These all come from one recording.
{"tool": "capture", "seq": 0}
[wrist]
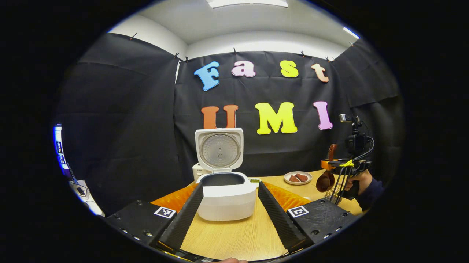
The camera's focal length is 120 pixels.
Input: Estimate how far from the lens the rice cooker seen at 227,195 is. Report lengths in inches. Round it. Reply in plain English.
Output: Maybe 12 inches.
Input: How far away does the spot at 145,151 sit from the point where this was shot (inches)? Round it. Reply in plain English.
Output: Somewhere near 26 inches.
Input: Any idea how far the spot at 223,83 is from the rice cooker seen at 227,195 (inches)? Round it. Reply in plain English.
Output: About 39 inches apart.
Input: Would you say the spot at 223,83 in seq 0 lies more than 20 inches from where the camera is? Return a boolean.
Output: True
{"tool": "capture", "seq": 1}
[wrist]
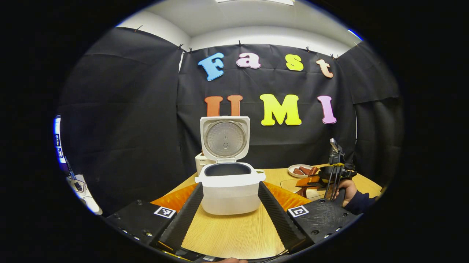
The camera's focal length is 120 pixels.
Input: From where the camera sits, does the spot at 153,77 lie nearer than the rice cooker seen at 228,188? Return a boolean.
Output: False
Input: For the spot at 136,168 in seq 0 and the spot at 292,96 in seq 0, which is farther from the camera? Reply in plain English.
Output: Farther: the spot at 292,96 in seq 0
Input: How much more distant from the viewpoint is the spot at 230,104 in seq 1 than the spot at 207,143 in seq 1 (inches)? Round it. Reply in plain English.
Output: 16 inches farther.
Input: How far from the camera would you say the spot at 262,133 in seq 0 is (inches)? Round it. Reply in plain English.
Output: About 36 inches from the camera.
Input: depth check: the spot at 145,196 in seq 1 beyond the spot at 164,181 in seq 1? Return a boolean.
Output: False
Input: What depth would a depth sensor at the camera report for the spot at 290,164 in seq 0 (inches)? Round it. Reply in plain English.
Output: Approximately 34 inches.
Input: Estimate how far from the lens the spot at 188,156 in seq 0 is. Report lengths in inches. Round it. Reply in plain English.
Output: Its depth is about 38 inches.
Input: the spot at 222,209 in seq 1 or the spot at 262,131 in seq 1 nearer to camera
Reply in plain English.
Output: The spot at 222,209 in seq 1 is the nearer one.
